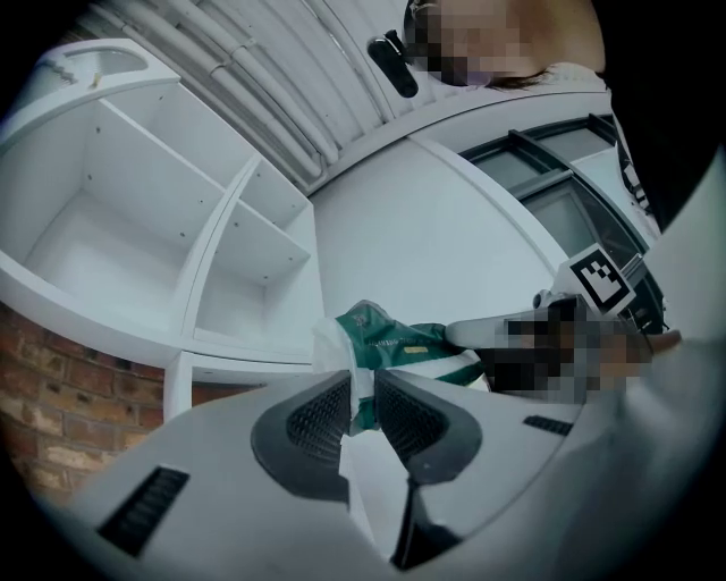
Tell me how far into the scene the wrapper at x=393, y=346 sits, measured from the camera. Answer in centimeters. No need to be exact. 13 cm
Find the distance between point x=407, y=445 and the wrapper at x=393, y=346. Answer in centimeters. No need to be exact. 7 cm
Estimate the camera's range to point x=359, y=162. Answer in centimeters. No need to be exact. 126 cm
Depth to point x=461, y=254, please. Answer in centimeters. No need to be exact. 63 cm
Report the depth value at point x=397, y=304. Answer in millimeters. 700 mm
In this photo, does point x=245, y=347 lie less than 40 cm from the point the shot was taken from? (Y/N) Y
